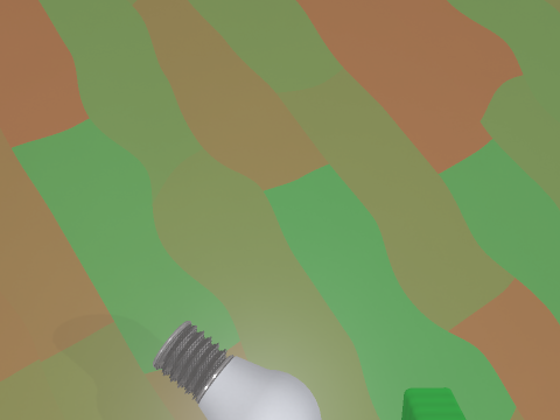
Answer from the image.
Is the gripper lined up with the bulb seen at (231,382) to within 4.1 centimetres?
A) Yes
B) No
A

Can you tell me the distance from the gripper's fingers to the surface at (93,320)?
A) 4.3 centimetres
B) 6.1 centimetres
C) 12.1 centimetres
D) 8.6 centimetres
D

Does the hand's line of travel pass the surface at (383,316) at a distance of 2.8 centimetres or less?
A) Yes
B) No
B

